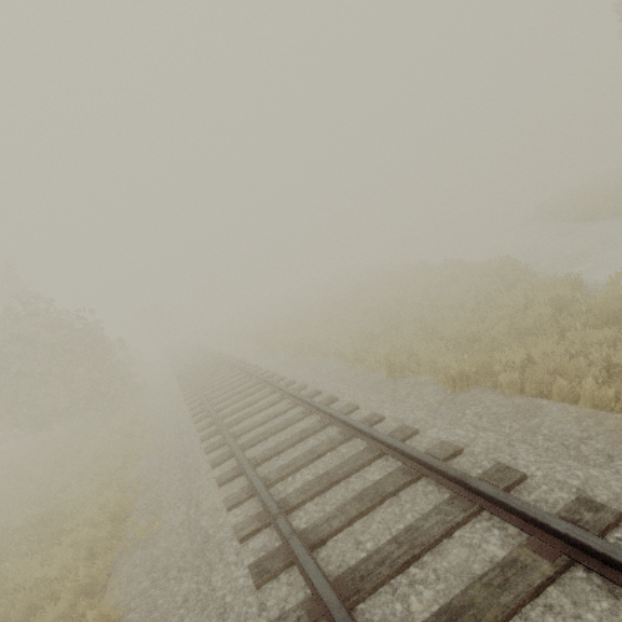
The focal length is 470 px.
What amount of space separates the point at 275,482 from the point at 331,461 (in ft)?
2.63

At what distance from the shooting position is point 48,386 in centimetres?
1996

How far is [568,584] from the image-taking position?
2746 millimetres

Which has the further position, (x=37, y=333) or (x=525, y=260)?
(x=37, y=333)

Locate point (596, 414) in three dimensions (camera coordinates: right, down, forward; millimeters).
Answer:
(3171, 1153, 4794)

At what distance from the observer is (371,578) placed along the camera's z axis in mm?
3596

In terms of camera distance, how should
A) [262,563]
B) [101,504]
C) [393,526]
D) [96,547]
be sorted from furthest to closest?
[101,504], [96,547], [262,563], [393,526]

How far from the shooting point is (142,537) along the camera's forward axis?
6.92m

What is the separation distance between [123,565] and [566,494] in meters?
5.88

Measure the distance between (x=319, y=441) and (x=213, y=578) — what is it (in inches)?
105

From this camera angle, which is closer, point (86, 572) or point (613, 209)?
point (86, 572)

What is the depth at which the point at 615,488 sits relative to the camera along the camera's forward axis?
3.39 m

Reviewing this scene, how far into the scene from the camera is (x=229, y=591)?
4454mm

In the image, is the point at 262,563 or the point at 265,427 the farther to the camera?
the point at 265,427

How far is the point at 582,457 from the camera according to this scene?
413cm

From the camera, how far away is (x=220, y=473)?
7.69 m

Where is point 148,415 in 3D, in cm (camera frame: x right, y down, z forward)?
(-550, 373, 1708)

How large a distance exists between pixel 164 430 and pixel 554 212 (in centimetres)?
2570

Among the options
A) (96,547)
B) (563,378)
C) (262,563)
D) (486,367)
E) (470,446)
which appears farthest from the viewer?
(96,547)

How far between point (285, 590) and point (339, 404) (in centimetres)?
455

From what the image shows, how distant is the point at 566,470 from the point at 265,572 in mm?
2940

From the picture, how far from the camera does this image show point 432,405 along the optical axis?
694 centimetres

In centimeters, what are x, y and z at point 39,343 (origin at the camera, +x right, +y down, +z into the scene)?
(-1035, 140, 1996)
